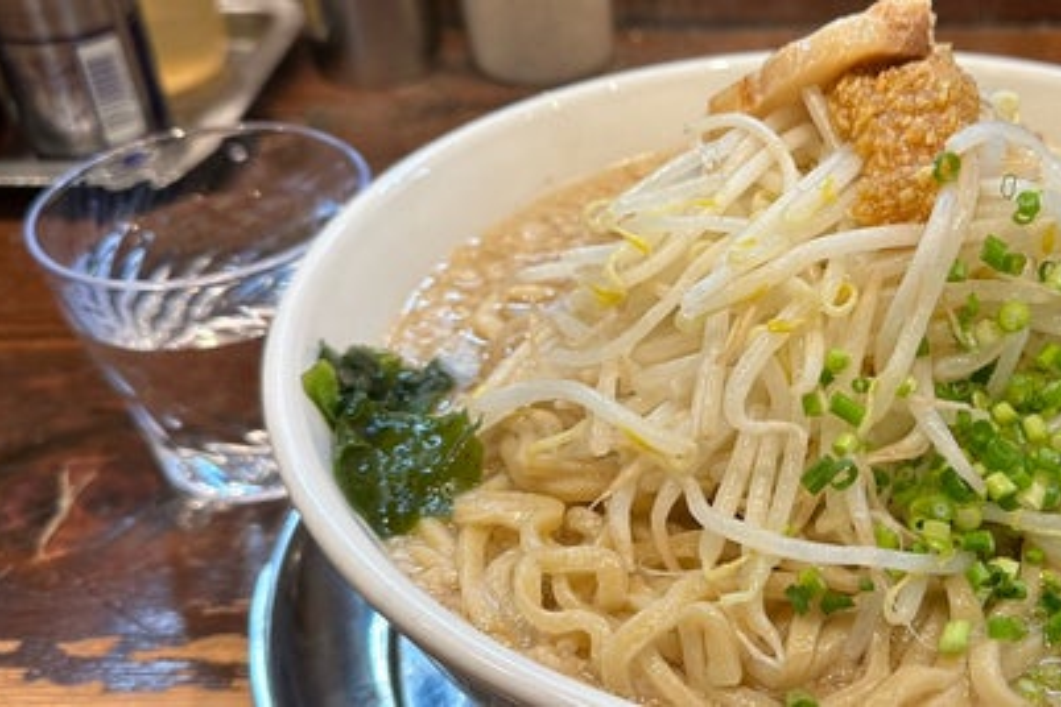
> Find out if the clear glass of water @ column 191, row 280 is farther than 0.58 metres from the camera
no
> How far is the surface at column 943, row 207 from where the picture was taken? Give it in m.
0.300
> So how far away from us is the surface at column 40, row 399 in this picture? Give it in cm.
40.5
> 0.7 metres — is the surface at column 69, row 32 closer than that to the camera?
yes
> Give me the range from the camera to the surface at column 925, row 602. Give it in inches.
11.4
